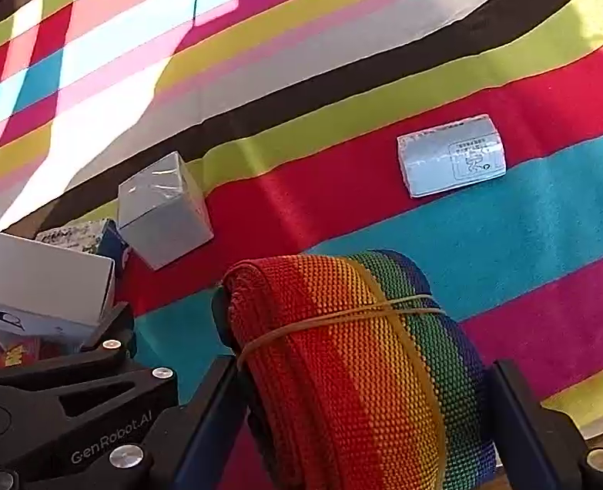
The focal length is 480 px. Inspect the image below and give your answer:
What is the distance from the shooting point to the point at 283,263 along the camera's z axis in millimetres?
115

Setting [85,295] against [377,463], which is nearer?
[377,463]

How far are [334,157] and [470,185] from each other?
0.079 metres

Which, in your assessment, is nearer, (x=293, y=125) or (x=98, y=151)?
(x=293, y=125)

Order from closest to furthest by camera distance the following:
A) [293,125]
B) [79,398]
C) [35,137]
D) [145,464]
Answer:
[145,464]
[79,398]
[293,125]
[35,137]

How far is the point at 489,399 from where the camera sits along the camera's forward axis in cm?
10.0

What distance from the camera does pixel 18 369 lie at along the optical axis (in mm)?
133

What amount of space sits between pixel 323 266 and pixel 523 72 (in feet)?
0.708

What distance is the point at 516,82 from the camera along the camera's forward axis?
247 millimetres

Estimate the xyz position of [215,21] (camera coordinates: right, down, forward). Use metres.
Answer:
(-0.086, -0.208, 0.409)

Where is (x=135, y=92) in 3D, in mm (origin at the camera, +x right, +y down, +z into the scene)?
(-154, -137, 399)

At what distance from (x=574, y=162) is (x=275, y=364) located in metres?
0.177

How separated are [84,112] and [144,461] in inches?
16.41

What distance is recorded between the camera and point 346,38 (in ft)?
1.104

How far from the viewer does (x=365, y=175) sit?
9.38 inches

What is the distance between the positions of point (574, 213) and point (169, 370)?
17.4cm

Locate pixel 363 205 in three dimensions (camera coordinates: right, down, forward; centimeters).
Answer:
(2.9, -1.9, 22.6)

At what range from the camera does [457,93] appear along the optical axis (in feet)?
0.842

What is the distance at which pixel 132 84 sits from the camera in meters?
0.408

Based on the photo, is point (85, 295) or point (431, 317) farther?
point (85, 295)

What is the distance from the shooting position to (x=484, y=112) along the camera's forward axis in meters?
0.237

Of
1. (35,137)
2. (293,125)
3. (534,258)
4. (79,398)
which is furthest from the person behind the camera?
(35,137)

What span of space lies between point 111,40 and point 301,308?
0.458 metres
